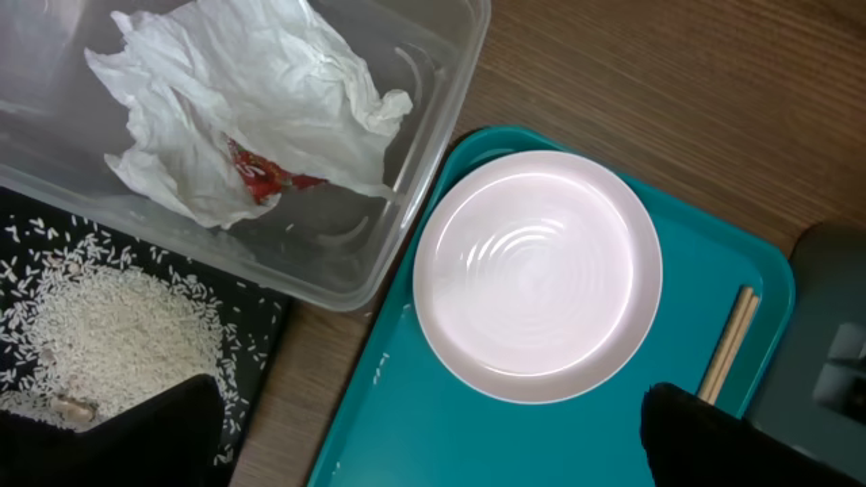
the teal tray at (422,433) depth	0.34m.
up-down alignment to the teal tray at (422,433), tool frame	Down by 0.21m.
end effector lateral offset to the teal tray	Left by 0.01m.
